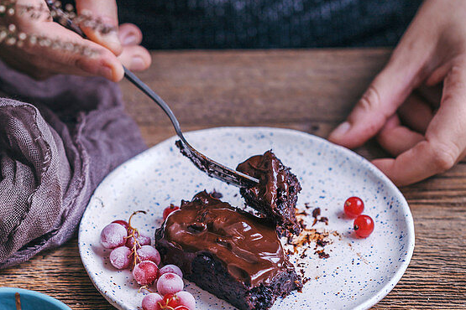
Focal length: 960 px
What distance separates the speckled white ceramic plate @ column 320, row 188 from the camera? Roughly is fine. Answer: around 62cm
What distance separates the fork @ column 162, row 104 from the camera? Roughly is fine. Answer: around 62cm
